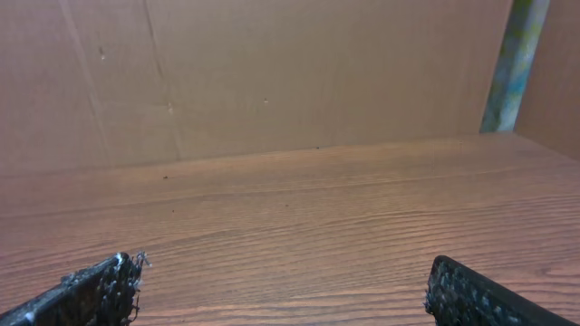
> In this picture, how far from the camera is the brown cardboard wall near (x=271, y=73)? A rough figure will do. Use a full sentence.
The camera's distance to the brown cardboard wall near (x=271, y=73) comes out to 57 centimeters.
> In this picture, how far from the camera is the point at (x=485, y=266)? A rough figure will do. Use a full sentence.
The camera's distance to the point at (x=485, y=266) comes out to 32 centimeters.
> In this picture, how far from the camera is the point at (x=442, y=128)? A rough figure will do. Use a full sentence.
The camera's distance to the point at (x=442, y=128) comes out to 64 centimeters.
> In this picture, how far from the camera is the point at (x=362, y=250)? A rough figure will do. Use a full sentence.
The camera's distance to the point at (x=362, y=250) comes out to 35 centimeters.
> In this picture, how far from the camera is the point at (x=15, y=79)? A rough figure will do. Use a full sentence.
The camera's distance to the point at (x=15, y=79) comes out to 55 centimeters.
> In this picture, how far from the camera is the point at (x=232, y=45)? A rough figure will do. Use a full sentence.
The camera's distance to the point at (x=232, y=45) comes out to 55 centimeters.
